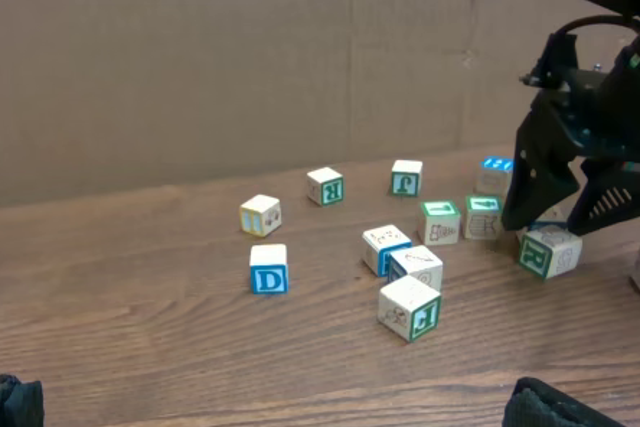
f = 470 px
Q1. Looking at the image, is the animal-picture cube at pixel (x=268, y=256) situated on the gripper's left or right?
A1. Right.

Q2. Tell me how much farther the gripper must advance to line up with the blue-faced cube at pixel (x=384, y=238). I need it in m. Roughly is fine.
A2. Around 0.28 meters.

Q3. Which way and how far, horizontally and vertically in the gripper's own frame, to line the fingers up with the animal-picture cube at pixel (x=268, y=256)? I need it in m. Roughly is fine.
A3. 0.01 meters to the right and 0.11 meters down.

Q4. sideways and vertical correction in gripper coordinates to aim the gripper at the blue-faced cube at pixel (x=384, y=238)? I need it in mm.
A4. 109 millimeters to the right and 103 millimeters down.

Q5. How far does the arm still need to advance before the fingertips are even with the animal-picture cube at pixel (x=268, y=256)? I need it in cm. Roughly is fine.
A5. Around 27 centimeters.

